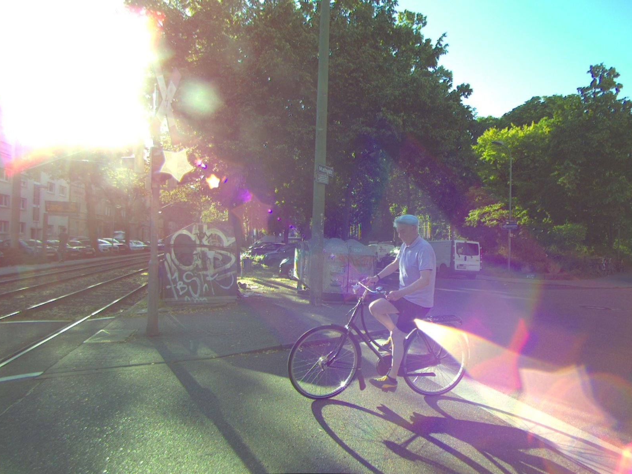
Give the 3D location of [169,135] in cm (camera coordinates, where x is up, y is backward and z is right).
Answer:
(162, -645, -244)

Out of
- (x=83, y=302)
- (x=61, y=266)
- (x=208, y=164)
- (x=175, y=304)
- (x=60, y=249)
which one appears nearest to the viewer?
(x=175, y=304)

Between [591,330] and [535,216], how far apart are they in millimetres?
24711

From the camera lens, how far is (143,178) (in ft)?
19.7

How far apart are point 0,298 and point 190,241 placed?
5.63 m

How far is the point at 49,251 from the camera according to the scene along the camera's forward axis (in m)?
23.2

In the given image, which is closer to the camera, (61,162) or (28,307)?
(28,307)

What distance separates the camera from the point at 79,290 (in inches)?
456

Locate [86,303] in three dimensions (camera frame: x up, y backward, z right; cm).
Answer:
(-166, -1004, -596)

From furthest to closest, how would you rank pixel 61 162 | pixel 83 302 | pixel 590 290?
1. pixel 61 162
2. pixel 590 290
3. pixel 83 302

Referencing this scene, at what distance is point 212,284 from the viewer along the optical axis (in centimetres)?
892

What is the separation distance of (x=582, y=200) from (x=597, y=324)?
23816 mm

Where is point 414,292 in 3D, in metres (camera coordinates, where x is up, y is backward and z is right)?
(-0.49, -3.56, 0.90)

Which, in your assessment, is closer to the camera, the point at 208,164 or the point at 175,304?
the point at 175,304

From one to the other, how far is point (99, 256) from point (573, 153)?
3280 cm

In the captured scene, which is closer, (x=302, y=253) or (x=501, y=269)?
(x=302, y=253)

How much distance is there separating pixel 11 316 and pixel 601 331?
10938 mm

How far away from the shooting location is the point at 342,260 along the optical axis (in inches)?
383

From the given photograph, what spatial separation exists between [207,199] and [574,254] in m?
20.3

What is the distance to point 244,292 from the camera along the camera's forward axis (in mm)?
10582

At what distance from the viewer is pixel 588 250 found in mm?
25709

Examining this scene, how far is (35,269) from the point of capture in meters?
16.6

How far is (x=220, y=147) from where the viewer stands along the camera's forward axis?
13.0 m
